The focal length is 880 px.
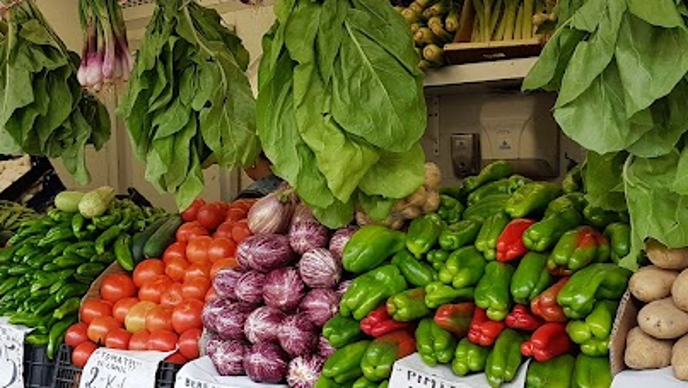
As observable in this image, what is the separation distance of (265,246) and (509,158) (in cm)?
272

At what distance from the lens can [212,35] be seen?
2.17 metres

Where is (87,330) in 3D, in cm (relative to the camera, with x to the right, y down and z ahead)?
(-69, 37, 234)

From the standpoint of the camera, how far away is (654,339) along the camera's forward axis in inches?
58.2

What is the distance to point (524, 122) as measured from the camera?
4.48m

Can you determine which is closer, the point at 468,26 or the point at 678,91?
the point at 678,91

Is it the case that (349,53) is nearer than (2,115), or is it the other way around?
(349,53)

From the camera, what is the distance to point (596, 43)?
137 centimetres

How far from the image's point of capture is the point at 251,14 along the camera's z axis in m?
5.01

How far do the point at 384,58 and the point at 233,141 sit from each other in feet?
1.65

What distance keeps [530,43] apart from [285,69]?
2.17 meters

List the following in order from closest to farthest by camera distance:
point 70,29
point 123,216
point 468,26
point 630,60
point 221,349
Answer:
1. point 630,60
2. point 221,349
3. point 123,216
4. point 468,26
5. point 70,29

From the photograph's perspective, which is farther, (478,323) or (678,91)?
(478,323)

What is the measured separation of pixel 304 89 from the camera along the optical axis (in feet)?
5.49

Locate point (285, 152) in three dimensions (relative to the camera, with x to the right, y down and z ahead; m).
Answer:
(-0.11, -0.08, 1.70)

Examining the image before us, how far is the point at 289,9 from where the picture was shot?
1735 mm

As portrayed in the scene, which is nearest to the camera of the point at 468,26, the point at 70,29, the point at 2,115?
the point at 2,115

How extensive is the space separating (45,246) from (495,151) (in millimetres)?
2565

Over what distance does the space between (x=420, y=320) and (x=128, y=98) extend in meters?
0.87

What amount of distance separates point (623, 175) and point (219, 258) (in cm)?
123

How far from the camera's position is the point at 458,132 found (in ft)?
16.3

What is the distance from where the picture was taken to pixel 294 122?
67.3 inches

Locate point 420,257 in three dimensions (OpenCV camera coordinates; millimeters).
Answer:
(163, 135, 1907)
